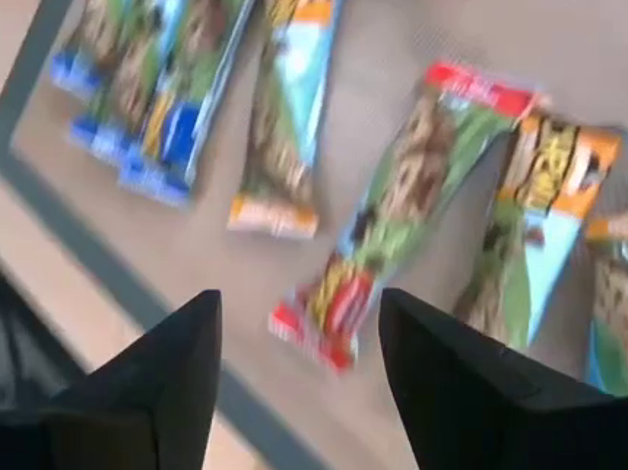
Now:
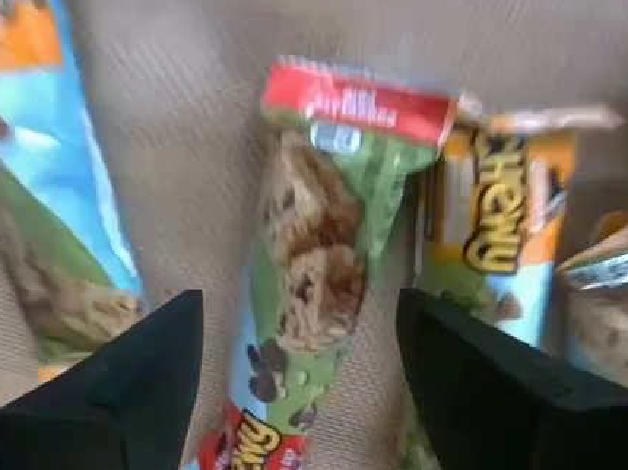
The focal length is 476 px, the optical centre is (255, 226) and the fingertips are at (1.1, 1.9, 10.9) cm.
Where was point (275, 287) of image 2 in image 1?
[387, 173]
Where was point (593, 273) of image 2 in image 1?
[616, 244]
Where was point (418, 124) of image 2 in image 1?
[509, 106]
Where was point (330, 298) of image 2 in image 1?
[416, 189]
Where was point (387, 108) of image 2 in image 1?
[495, 94]
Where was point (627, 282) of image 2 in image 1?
out of view
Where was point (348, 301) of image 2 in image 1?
[427, 195]
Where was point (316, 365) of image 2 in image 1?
[394, 229]
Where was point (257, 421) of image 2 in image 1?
[344, 261]
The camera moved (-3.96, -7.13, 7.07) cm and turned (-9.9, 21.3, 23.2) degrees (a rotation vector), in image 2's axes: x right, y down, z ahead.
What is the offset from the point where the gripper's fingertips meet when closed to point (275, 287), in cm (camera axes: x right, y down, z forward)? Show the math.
Match in image 1: (387, 173)
Lens distortion: small
With the camera's turn undone = (387, 173) rotated by (9.9, -21.3, -23.2) degrees = (164, 77)
Shift in y = 77 - 287 = -210 px
Pixels from centre = 77 - 226 = -149 px
Depth = (focal length · move down - pixels from centre · move ahead) / shift = (476 · (-7.13) - (-149) · 7.07) / (-210) = (-3393.88 - (-1053.43)) / (-210) = -2340.45 / (-210) = 11.1 cm
Right of the camera = (x - centre x) · depth / focal length = (275 - 255) · 11.1 / 476 = 0.5 cm
Down from the camera = (y - centre y) · depth / focal length = (287 - 226) · 11.1 / 476 = 1.4 cm
From the fingertips = (right, down, depth) - fingertips = (0.5, 1.4, 11.1) - (1.1, 1.9, 10.9) = (-0.6, -0.5, 0.2) cm
Between the fingers? yes
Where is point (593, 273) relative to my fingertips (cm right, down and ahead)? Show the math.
Match in image 1: (616, 244)
Lens distortion: small
With the camera's turn undone = (616, 244) rotated by (9.9, -21.3, -23.2) degrees = (367, 75)
Shift in x = 367 - 593 = -226 px
Pixels from centre = 367 - 255 = 112 px
Depth = (focal length · move right - pixels from centre · move ahead) / shift = (476 · (-3.96) - 112 · 7.07) / (-226) = (-1884.96 - 791.84) / (-226) = -2676.8 / (-226) = 11.8 cm
Right of the camera = (x - centre x) · depth / focal length = (593 - 255) · 11.8 / 476 = 8.4 cm
Down from the camera = (y - centre y) · depth / focal length = (273 - 226) · 11.8 / 476 = 1.2 cm
From the fingertips = (right, down, depth) - fingertips = (8.4, 1.2, 11.8) - (1.1, 1.9, 10.9) = (7.3, -0.7, 0.9) cm
Between the fingers? no
